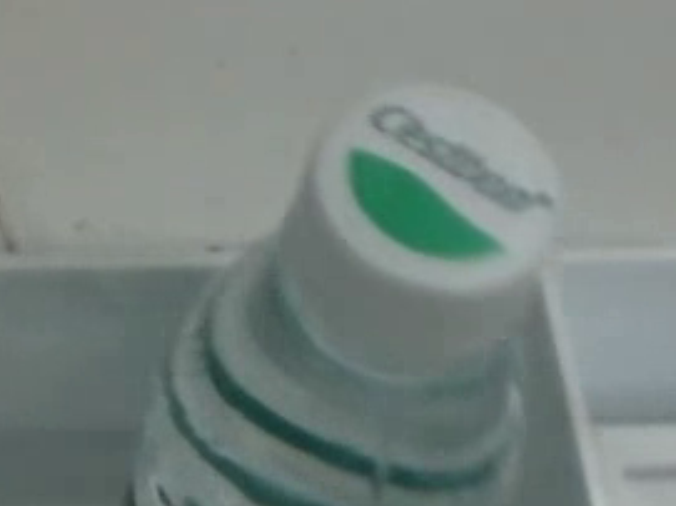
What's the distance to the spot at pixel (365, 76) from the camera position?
Approximately 17.6 inches
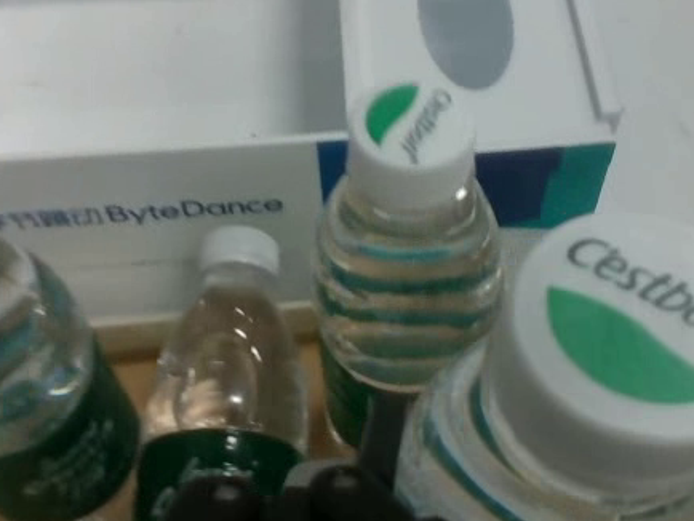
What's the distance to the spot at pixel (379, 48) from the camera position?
Approximately 16.0 inches
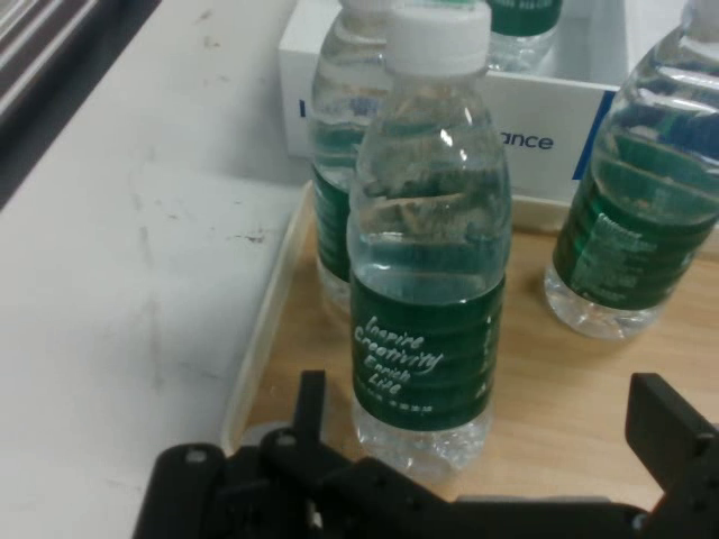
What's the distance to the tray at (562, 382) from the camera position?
Approximately 13.5 inches
